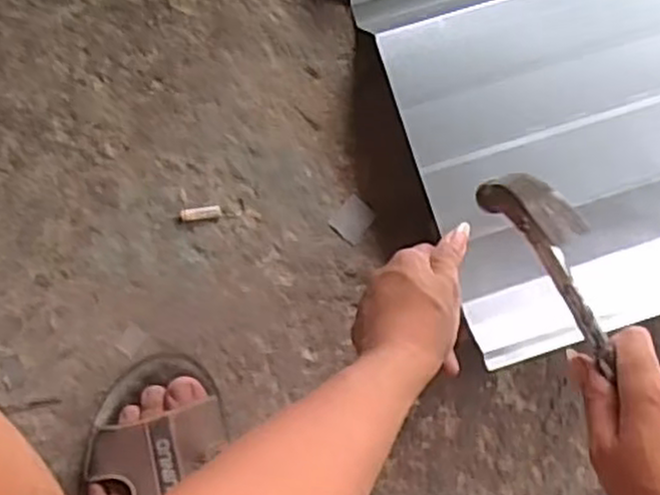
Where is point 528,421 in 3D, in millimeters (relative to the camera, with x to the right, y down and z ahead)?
(156, 136, 600)

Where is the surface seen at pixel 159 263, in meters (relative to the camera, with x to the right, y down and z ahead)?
(-0.134, 0.012, 0.607)

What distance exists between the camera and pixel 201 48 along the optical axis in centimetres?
62.5

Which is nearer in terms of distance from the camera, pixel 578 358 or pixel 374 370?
pixel 374 370

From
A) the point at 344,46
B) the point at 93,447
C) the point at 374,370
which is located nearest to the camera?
the point at 374,370

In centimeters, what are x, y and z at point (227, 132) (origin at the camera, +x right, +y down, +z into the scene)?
(-8.3, -9.3, 61.9)

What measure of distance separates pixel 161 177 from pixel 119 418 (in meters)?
0.19

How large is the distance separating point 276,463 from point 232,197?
317 mm

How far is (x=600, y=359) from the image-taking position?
46.6cm

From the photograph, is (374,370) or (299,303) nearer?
(374,370)

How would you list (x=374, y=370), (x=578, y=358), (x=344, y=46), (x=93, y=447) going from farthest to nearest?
(x=344, y=46) → (x=93, y=447) → (x=578, y=358) → (x=374, y=370)

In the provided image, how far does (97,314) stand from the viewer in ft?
1.98

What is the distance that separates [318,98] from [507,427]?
0.30 metres

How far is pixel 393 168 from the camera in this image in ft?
2.04

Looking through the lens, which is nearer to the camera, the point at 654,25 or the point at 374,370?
the point at 374,370

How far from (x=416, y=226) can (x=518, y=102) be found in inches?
5.03

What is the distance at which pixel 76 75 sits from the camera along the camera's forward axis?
0.62 m

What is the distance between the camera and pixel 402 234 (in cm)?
61.7

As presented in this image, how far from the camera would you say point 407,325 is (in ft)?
1.58

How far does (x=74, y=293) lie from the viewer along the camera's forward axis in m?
0.60

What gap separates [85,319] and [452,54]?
13.86 inches

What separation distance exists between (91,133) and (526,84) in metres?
0.35

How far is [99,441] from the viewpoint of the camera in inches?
22.07
